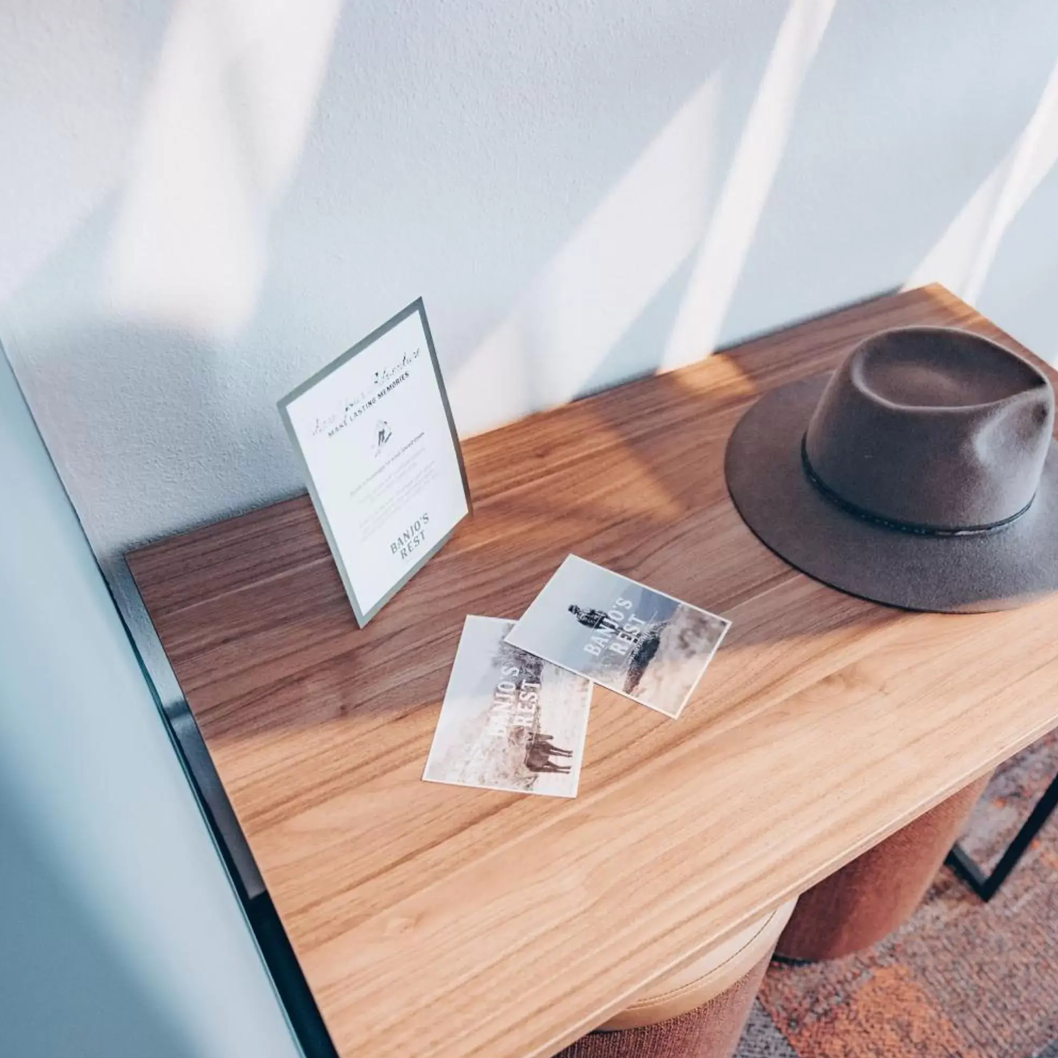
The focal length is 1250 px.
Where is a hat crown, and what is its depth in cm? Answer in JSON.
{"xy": [934, 429], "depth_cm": 98.8}
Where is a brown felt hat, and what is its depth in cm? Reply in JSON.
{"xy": [918, 477], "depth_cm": 101.4}
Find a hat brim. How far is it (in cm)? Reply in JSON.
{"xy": [894, 550], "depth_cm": 104.6}
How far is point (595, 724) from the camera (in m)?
0.929
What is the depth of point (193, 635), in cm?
95.4
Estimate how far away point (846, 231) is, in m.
1.281
